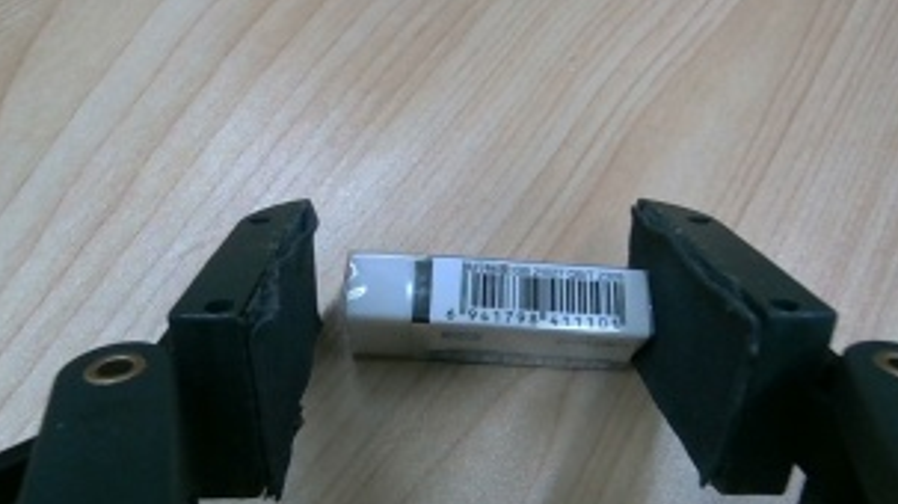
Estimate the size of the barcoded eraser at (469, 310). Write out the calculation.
Real span ≈ 4.3 cm
Endpoints: (341, 304), (652, 319)
Apparent span = √((652 - 341)² + (319 - 304)²) = 311 px
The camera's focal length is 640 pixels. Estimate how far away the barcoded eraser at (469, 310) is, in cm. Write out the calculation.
Depth = focal length × real span / apparent span = 640 × 4.3 / 311 = 8.8 cm
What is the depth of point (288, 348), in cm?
8.3
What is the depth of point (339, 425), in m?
0.100
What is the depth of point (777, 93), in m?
0.131
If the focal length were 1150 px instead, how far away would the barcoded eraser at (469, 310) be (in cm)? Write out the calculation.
Depth = focal length × real span / apparent span = 1150 × 4.3 / 311 = 15.9 cm
